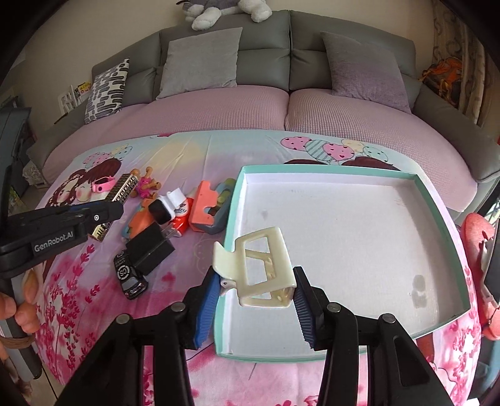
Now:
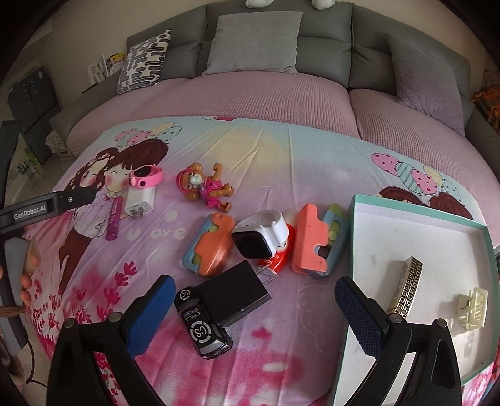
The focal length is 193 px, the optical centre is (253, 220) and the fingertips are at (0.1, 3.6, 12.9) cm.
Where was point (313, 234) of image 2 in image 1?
[204, 200]
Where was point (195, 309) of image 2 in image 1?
[122, 259]
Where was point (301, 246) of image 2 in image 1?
[194, 209]
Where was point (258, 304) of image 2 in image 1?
[163, 252]
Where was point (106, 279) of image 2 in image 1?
[74, 259]
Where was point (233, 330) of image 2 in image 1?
[150, 278]
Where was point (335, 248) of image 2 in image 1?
[223, 208]
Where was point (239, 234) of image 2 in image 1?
[150, 205]
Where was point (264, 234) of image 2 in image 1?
[163, 200]
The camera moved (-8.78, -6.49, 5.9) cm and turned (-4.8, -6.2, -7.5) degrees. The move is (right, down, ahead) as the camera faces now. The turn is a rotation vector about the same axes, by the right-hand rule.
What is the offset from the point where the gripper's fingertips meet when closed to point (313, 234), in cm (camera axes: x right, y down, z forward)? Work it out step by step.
Match in image 1: (204, 200)
Lens distortion: small
Without the rotation = (204, 200) rotated by (4.8, 6.2, 7.5) degrees = (229, 179)
Shift in x = 229 - 313 = -84 px
Pixels from centre = 229 - 253 = -24 px
Depth = (focal length * move right - pixels from centre * move ahead) / shift = (193 * (-8.78) - (-24) * 5.9) / (-84) = (-1694.54 - (-141.6)) / (-84) = -1552.94 / (-84) = 18.5 cm
Right of the camera ~ 6.0 cm
Down from the camera ~ 1.4 cm
From the fingertips = (right, down, depth) - fingertips = (6.0, 1.4, 18.5) - (0.1, 3.6, 12.9) = (5.9, -2.2, 5.6) cm
Is that point where the fingertips would close? no
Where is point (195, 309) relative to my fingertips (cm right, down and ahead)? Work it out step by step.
Match in image 1: (122, 259)
Lens distortion: too large to triangulate
Depth ~ 14.3 cm
Right of the camera ~ -4.8 cm
Down from the camera ~ 7.4 cm
From the fingertips = (right, down, depth) - fingertips = (-4.8, 7.4, 14.3) - (0.1, 3.6, 12.9) = (-4.9, 3.8, 1.4) cm
Is that point where the fingertips would close? no
